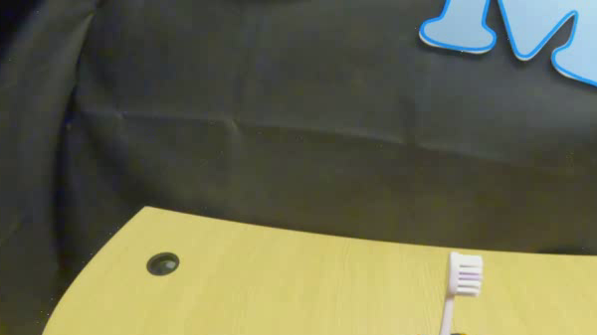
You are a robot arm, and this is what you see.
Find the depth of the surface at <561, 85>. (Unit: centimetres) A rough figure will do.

About 38 centimeters.

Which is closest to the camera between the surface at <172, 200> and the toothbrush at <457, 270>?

The toothbrush at <457, 270> sits closer.

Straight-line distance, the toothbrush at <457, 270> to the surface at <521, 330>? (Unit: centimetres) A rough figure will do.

Roughly 34 centimeters.

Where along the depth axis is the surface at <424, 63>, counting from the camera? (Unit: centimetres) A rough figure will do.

Somewhere near 45 centimeters.

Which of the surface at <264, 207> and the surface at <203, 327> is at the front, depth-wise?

That's the surface at <203, 327>.

